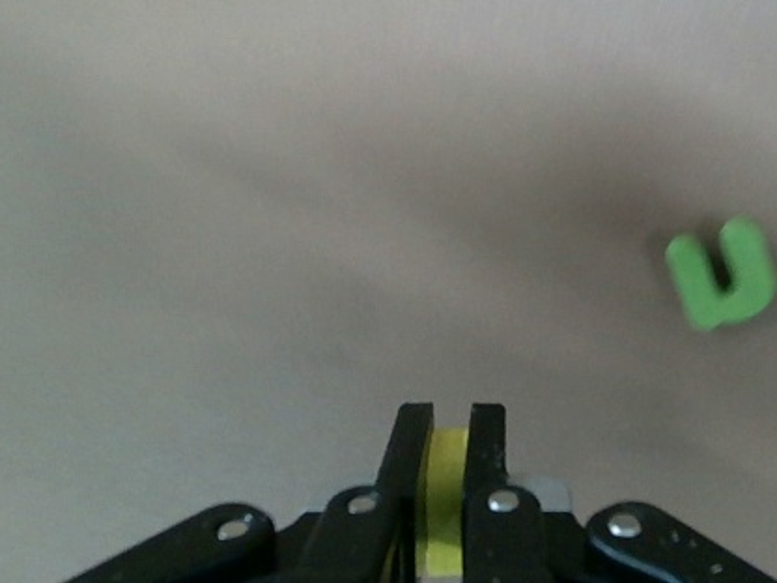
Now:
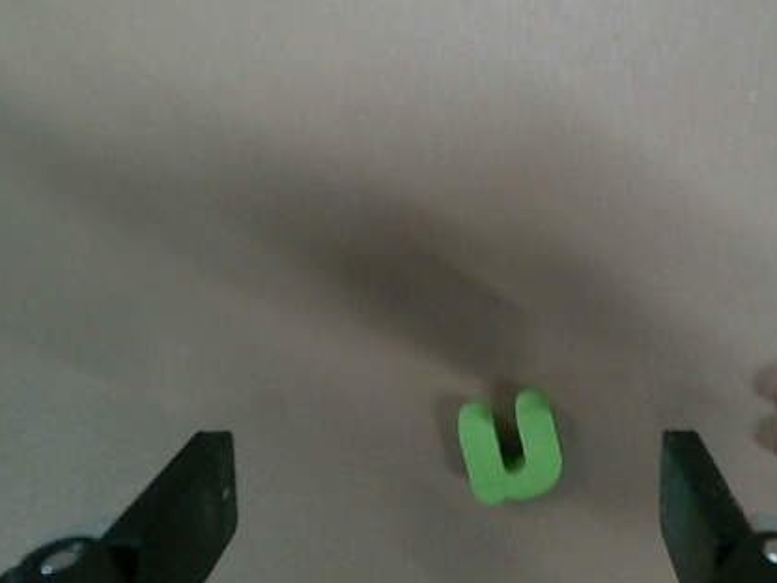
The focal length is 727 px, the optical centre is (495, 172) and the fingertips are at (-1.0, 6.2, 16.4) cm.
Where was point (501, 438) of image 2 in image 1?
[714, 265]
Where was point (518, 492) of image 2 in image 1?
[734, 314]
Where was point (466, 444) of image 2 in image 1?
[678, 276]
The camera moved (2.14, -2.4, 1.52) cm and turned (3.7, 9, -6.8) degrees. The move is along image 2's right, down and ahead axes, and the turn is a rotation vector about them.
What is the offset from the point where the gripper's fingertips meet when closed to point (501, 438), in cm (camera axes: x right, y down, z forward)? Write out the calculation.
Match in image 1: (714, 265)
Lens distortion: small
Without the rotation = (714, 265) rotated by (-3.7, -9, 6.8) degrees = (581, 327)
Parallax in y = 327 − 438 = -111 px
Pixels from centre = 327 − 172 = 155 px
Depth = (focal length × move down − pixels from centre × move ahead) ÷ parallax = (727 × (-2.4) − 155 × 1.52) ÷ (-111) = (-1744.8 − 235.6) ÷ (-111) = -1980.4 ÷ (-111) = 17.8 cm
Right of the camera = (x − centre x) × depth ÷ focal length = (501 − 495) × 17.8 ÷ 727 = 0.1 cm
Down from the camera = (y − centre y) × depth ÷ focal length = (438 − 172) × 17.8 ÷ 727 = 6.5 cm
Offset = (right, down, depth) − fingertips = (0.1, 6.5, 17.8) − (-1.0, 6.2, 16.4) = (1.1, 0.3, 1.4) cm
Between the fingers? maybe
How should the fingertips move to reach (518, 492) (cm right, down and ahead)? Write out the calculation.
Match in image 1: (734, 314)
Lens distortion: small
Without the rotation = (734, 314) rotated by (-3.7, -9, 6.8) degrees = (595, 378)
Parallax in y = 378 − 492 = -114 px
Pixels from centre = 378 − 172 = 206 px
Depth = (focal length × move down − pixels from centre × move ahead) ÷ parallax = (727 × (-2.4) − 206 × 1.52) ÷ (-114) = (-1744.8 − 313.12) ÷ (-114) = -2057.92 ÷ (-114) = 18.1 cm
Right of the camera = (x − centre x) × depth ÷ focal length = (518 − 495) × 18.1 ÷ 727 = 0.6 cm
Down from the camera = (y − centre y) × depth ÷ focal length = (492 − 172) × 18.1 ÷ 727 = 8.0 cm
Offset = (right, down, depth) − fingertips = (0.6, 8.0, 18.1) − (-1.0, 6.2, 16.4) = (1.6, 1.8, 1.7) cm
Between the fingers? no
